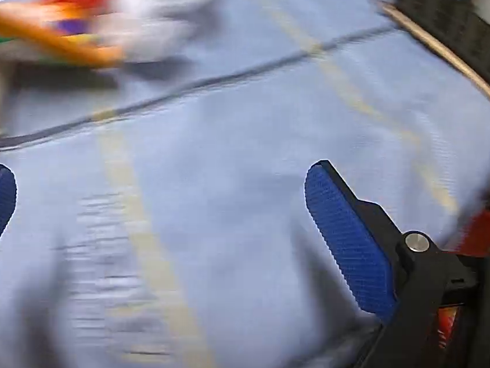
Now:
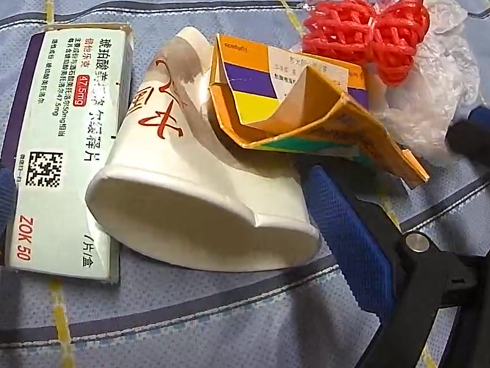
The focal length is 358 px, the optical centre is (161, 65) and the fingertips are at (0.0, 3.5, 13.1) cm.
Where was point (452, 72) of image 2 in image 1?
out of view
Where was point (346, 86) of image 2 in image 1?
[57, 18]
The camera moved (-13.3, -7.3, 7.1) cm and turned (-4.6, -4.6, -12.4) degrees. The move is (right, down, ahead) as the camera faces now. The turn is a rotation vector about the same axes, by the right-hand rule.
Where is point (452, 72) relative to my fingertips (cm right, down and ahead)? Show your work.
Same point in image 1: out of view, so can't triangulate
Depth ≈ 15.2 cm
Right of the camera ≈ 16.4 cm
Down from the camera ≈ 0.4 cm
From the fingertips = (right, down, depth) - fingertips = (16.4, 0.4, 15.2) - (0.0, 3.5, 13.1) = (16.4, -3.1, 2.1) cm
Is that point where the fingertips would close? no
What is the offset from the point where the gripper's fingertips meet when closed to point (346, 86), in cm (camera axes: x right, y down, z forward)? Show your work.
Same point in image 1: (57, 18)
Lens distortion: too large to triangulate
Depth ≈ 16.0 cm
Right of the camera ≈ 9.2 cm
Down from the camera ≈ 1.0 cm
From the fingertips = (right, down, depth) - fingertips = (9.2, 1.0, 16.0) - (0.0, 3.5, 13.1) = (9.2, -2.5, 2.9) cm
Is that point where the fingertips would close? no
